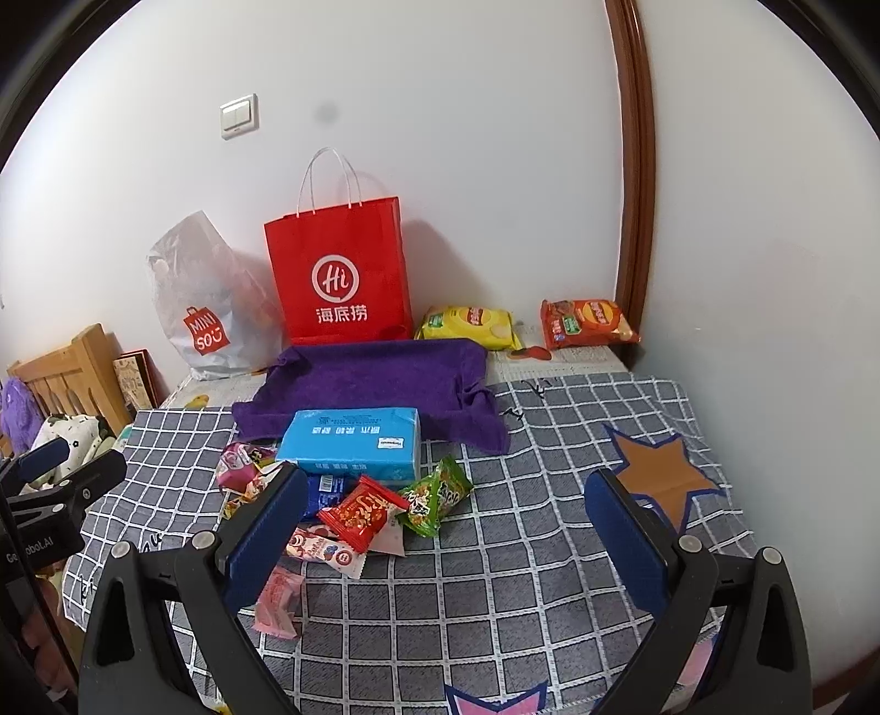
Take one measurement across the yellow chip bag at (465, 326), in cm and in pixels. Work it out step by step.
True span ~ 17.1 cm
Endpoints: (421, 323), (515, 331)
Span in the image = sqrt((515 - 421)**2 + (331 - 323)**2) = 94 px
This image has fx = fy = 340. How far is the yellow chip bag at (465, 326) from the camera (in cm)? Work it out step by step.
Distance from the camera = focal length * true span / span in the image = 340 * 17.1 / 94 = 61.9 cm
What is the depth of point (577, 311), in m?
0.631
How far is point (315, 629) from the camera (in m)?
0.217
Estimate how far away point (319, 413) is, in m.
0.382
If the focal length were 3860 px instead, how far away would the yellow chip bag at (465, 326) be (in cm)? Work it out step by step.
Distance from the camera = focal length * true span / span in the image = 3860 * 17.1 / 94 = 702.2 cm
